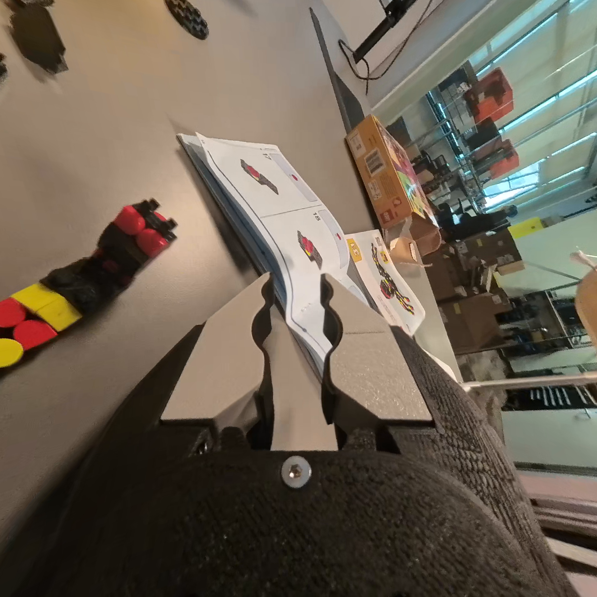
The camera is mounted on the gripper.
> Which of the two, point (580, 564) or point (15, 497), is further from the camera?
point (580, 564)
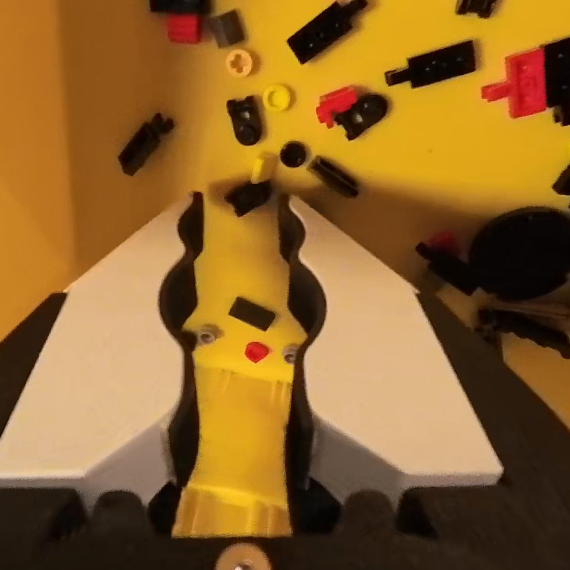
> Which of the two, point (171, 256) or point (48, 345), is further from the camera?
point (171, 256)
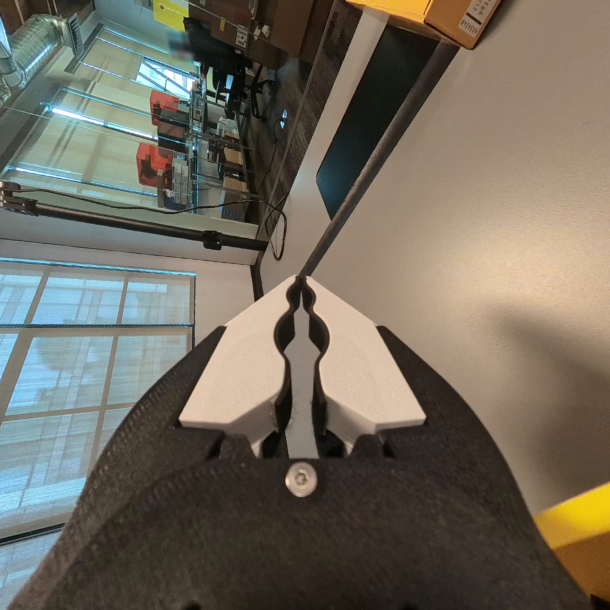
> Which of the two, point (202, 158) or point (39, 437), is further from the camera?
point (202, 158)
